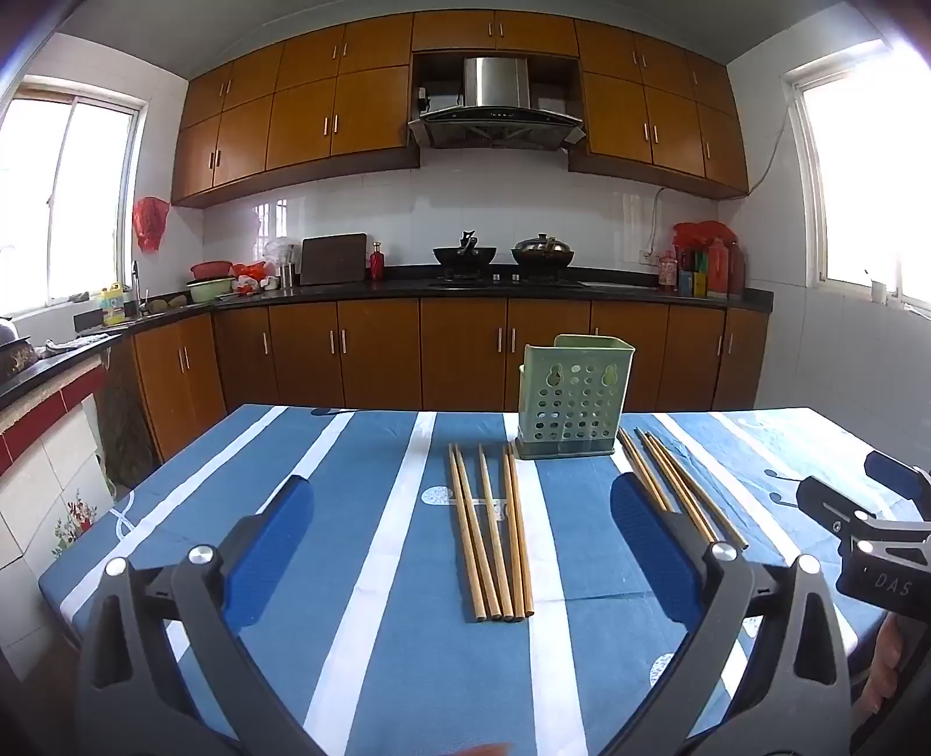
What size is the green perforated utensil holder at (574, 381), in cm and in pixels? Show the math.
True size: about 15.2 cm
Edge pixels: (572, 456), (578, 335)
Size in the image = sqrt((578 - 572)^2 + (456 - 335)^2) = 121 px
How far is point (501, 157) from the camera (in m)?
1.79
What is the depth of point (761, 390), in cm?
153.3
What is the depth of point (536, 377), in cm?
39.1
